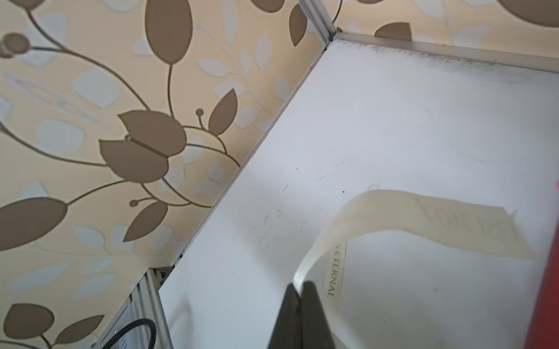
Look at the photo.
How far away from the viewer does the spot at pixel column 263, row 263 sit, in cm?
48.1 cm.

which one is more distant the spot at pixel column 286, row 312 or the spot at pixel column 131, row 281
The spot at pixel column 131, row 281.

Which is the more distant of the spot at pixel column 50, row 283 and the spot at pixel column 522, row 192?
The spot at pixel column 50, row 283.

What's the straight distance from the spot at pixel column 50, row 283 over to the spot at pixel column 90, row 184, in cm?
21.8 cm.

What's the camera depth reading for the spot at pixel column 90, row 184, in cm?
53.3 cm.

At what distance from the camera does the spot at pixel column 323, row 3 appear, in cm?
57.6 cm.

